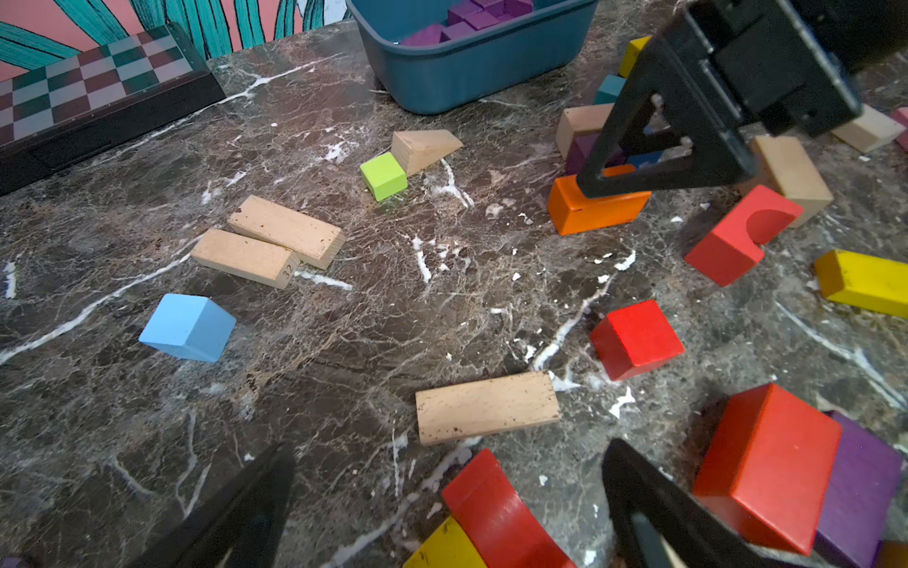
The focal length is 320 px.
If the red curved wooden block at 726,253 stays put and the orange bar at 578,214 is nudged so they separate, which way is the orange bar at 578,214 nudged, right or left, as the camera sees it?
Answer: Left
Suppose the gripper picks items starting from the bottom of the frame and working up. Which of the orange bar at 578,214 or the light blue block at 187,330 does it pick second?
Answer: The orange bar
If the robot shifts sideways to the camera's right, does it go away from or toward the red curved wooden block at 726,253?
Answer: Toward
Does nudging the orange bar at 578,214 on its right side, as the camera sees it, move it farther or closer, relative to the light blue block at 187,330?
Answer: Closer
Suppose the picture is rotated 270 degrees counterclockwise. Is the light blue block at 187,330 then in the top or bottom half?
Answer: Top
